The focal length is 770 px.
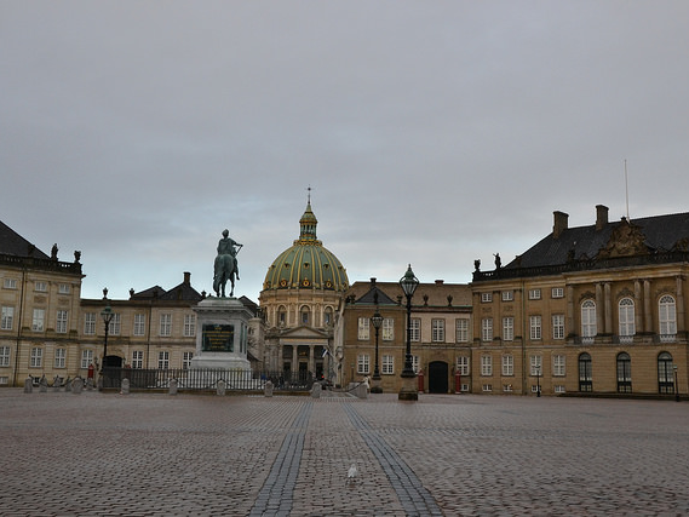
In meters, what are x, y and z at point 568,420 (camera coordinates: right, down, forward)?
(6.88, 4.99, 23.74)

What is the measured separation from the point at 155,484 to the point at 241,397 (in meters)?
27.1

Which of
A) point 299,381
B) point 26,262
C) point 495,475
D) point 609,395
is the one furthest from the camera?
point 26,262

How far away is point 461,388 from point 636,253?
2155cm

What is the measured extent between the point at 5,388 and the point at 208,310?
26.7 m

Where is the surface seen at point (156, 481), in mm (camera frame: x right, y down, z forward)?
(-2304, 2736, 9509)

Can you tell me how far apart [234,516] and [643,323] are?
195ft

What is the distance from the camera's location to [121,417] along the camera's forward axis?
825 inches

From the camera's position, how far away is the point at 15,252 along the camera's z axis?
72.2 meters

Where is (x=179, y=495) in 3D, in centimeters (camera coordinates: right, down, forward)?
(-181, 261, 851)

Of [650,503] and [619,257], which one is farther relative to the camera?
[619,257]

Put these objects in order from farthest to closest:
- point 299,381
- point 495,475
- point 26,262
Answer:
1. point 26,262
2. point 299,381
3. point 495,475

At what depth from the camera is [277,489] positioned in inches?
353

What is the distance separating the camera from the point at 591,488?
367 inches

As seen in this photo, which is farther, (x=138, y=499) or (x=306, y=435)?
(x=306, y=435)

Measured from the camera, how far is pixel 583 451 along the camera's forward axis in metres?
13.8

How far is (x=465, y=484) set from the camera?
9478 millimetres

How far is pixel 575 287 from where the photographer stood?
66.2 metres

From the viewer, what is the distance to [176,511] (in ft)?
25.1

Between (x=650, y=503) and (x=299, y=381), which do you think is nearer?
(x=650, y=503)

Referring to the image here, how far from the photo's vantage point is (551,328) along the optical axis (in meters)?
67.8

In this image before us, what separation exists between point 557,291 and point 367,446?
56.7m

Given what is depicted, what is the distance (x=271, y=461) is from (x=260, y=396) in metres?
27.2
